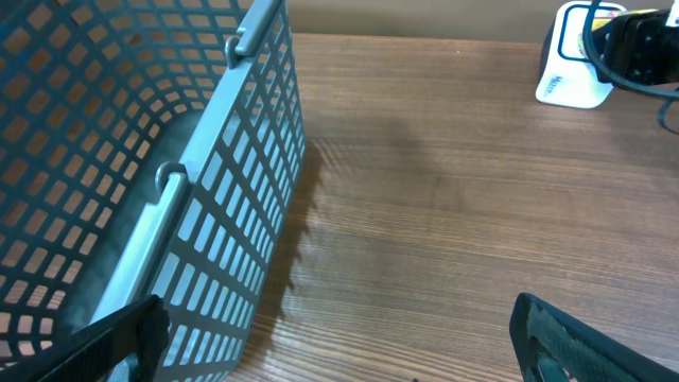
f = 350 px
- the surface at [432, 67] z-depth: 0.571 m.
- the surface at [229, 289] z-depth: 0.295 m.
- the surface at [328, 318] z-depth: 0.401 m.
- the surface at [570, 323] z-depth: 0.074 m.
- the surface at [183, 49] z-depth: 0.430 m.
